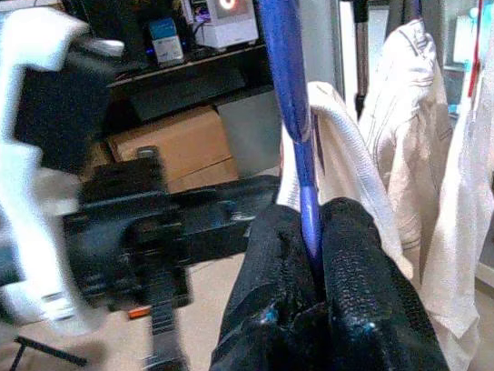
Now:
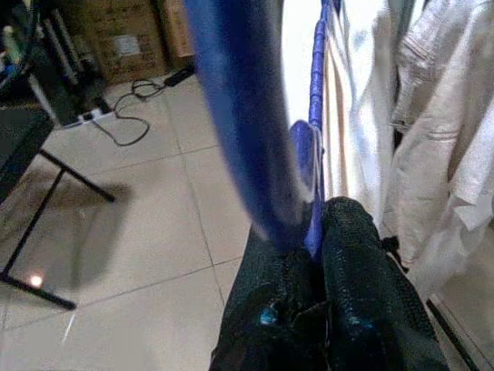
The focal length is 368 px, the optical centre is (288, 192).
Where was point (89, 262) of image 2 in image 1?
out of view
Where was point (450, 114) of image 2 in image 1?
[406, 224]
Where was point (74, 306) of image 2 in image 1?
out of view
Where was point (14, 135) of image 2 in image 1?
out of view
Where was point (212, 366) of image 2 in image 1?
on the gripper
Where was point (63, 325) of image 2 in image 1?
out of view
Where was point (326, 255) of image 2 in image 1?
on the gripper
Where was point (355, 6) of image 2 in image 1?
hidden
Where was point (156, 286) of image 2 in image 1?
out of view
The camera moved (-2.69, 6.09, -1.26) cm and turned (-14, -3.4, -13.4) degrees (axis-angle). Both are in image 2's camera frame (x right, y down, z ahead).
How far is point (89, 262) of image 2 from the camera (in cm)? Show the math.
In image 1: out of view, so can't triangulate
Depth ≈ 107.8 cm
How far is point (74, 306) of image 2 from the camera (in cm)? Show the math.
In image 1: out of view, so can't triangulate
Depth ≈ 96.8 cm
